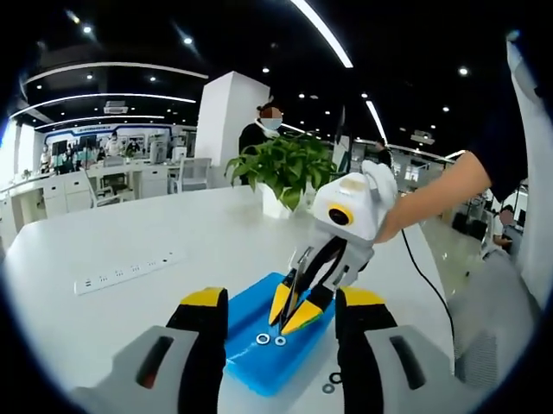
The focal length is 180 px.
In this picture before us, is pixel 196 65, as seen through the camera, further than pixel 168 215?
Yes

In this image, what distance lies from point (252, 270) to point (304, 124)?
5645mm

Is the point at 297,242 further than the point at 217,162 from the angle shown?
No

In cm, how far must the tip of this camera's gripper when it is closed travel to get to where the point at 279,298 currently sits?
7.4

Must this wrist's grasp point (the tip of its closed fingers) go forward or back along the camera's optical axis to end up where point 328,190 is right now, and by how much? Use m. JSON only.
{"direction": "forward", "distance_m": 0.055}

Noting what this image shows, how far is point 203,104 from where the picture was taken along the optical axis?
10.182 feet

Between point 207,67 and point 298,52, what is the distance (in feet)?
6.041

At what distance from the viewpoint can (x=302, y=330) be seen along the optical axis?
0.221 metres

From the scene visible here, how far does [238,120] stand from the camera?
119.18 inches

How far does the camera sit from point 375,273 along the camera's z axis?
378 millimetres

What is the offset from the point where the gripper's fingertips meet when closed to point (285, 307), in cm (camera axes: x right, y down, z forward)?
(0.2, 4.6, 5.5)

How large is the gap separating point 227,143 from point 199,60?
189.0cm

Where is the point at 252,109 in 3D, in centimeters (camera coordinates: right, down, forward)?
(-54.0, -191.9, 319.4)

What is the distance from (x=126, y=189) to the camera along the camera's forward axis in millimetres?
2328

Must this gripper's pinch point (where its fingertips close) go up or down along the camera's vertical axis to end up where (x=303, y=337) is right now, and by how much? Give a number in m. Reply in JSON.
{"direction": "down", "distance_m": 0.125}

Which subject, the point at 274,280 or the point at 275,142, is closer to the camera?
the point at 274,280

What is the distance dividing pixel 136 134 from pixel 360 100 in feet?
20.375

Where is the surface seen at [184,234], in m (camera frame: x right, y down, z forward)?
(-0.274, 0.076, 0.468)

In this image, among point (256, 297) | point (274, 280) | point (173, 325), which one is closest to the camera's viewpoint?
point (173, 325)

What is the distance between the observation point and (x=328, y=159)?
640 mm

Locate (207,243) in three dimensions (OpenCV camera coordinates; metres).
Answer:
(-0.189, 0.094, 0.444)

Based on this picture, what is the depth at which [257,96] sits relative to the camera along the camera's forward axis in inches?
124.50

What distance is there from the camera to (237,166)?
0.612 m

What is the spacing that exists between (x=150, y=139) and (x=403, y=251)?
6.000 metres

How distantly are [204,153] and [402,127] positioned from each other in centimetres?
527.3

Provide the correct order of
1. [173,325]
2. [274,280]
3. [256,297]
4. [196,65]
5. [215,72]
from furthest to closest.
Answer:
[215,72] > [196,65] > [274,280] > [256,297] > [173,325]

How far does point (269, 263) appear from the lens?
1.302ft
